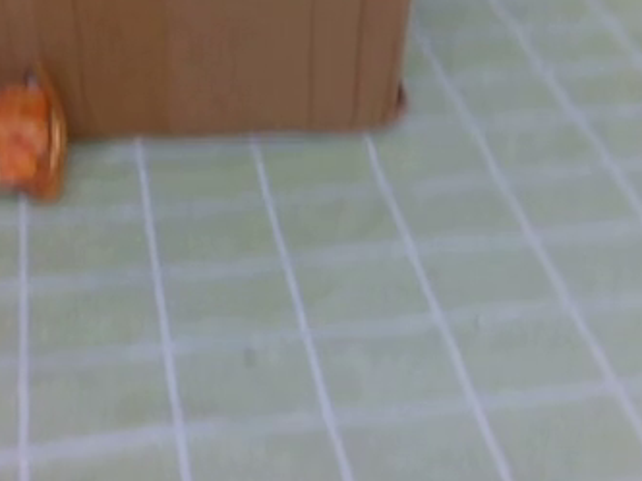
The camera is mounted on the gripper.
**What's the depth of the point at column 538, row 163 in this frame in inches?**
Approximately 20.1 inches.

**What's the depth of the point at column 424, row 198 in this frame in inches?**
Approximately 19.2 inches.

**What's the depth of the point at column 291, row 279 in this frame in inches?**
Approximately 17.4 inches.

**What's the depth of the point at column 389, row 31 in this frame in inches?**
Approximately 19.1 inches.

**What's the depth of the point at column 592, row 113 in this frame in inches?**
Approximately 21.4 inches.

